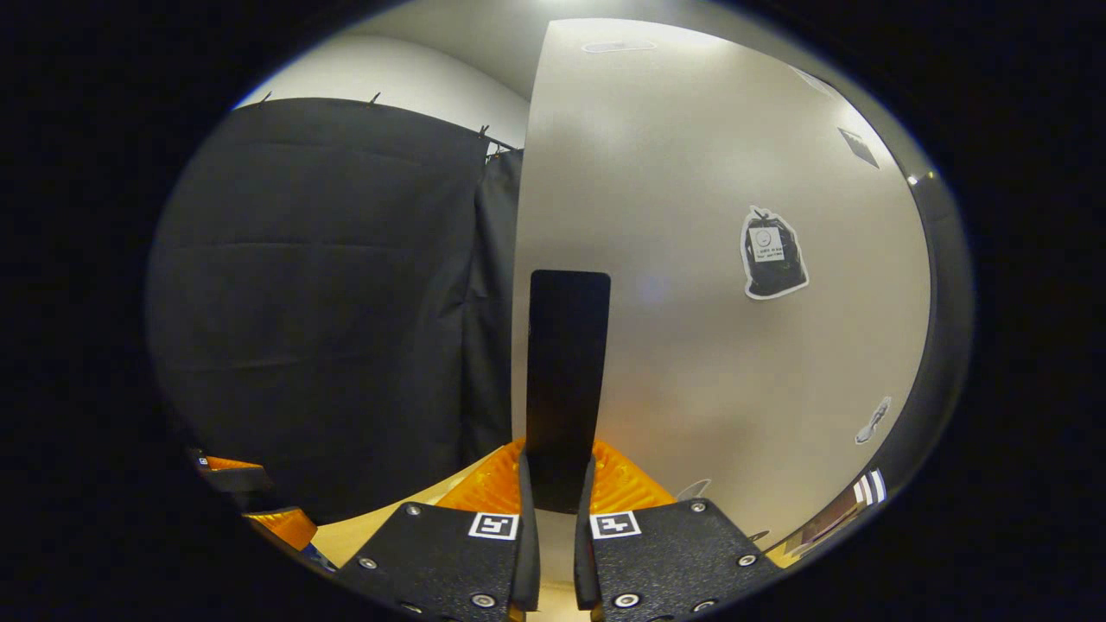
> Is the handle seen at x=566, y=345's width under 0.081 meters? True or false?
true
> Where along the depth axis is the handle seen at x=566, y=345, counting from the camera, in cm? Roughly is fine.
Close to 12 centimeters.
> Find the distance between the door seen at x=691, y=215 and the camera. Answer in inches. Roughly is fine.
Approximately 6 inches.
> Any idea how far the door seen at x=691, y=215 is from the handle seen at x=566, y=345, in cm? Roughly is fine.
Around 12 centimeters.
